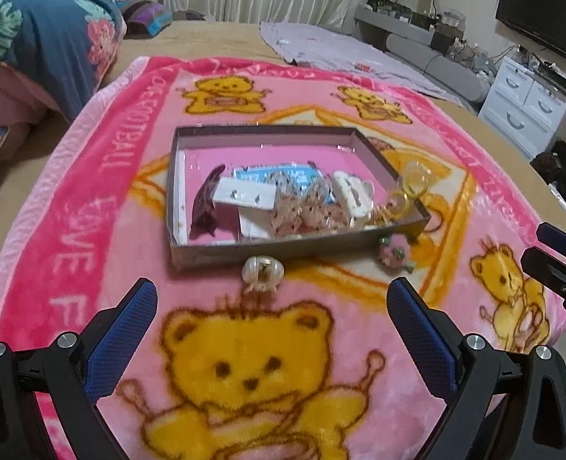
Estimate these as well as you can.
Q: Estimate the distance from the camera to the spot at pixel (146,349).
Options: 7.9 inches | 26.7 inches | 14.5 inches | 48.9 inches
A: 7.9 inches
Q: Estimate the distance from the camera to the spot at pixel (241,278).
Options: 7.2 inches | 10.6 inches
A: 10.6 inches
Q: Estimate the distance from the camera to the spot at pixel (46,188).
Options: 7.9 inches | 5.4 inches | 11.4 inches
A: 11.4 inches
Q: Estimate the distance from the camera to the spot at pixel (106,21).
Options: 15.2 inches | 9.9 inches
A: 15.2 inches
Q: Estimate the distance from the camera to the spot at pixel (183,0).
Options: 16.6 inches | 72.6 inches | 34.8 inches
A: 72.6 inches
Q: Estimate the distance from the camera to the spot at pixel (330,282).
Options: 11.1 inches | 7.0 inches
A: 11.1 inches
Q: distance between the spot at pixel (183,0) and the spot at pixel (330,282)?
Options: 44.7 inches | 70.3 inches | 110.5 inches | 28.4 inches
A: 110.5 inches
